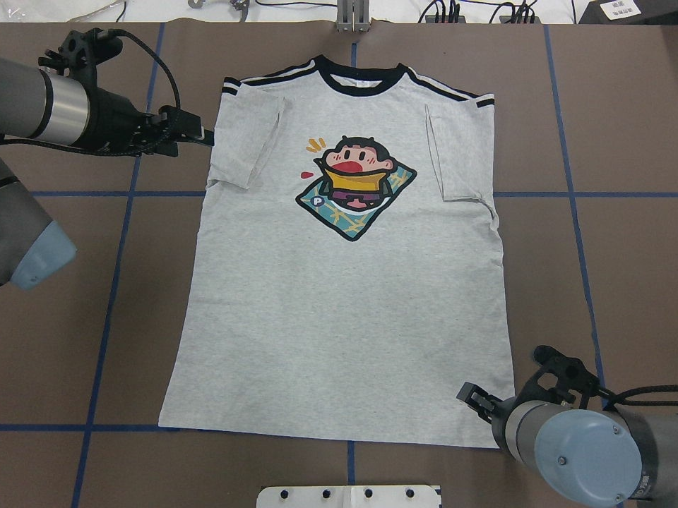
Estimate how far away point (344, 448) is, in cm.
74.8
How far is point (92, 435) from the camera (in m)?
0.75
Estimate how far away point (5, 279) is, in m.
0.54
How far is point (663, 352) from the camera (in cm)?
80.6
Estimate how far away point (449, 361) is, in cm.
79.2
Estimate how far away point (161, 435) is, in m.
0.75
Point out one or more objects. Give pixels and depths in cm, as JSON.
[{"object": "aluminium frame post", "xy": [353, 15], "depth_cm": 99.2}, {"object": "white mounting plate bottom", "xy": [271, 496], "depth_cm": 71.1}]
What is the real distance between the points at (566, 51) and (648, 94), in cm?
18.3
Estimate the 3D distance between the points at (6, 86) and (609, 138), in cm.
93.9
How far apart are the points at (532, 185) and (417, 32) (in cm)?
40.9
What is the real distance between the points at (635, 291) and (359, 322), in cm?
47.1
